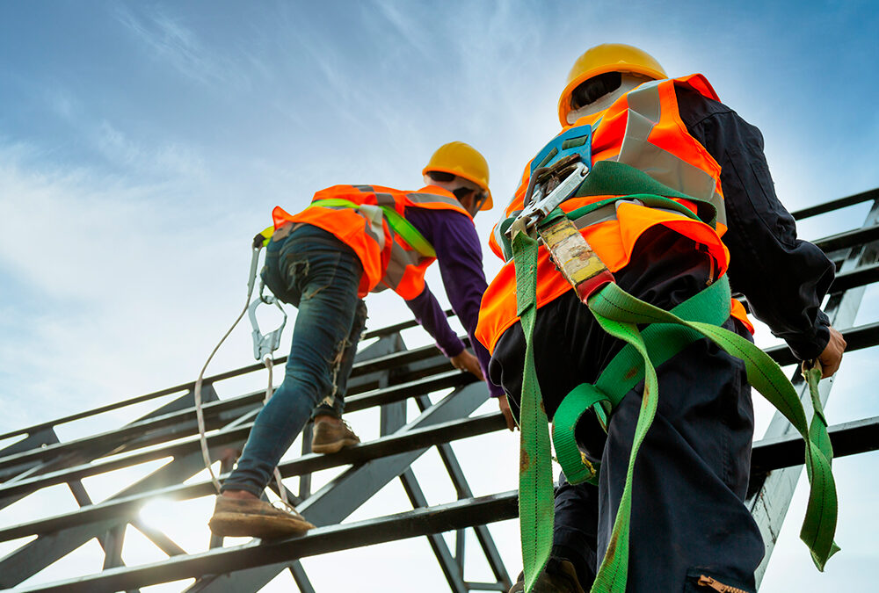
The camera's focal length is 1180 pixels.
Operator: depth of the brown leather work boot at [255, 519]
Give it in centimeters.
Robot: 302.1 centimeters
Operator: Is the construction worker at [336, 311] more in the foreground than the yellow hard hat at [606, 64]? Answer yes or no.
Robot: no
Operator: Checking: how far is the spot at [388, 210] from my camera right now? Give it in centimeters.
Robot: 399.2 centimeters
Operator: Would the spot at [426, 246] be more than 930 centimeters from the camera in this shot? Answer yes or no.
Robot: no
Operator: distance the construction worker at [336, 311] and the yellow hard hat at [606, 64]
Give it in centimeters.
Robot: 118.1 centimeters
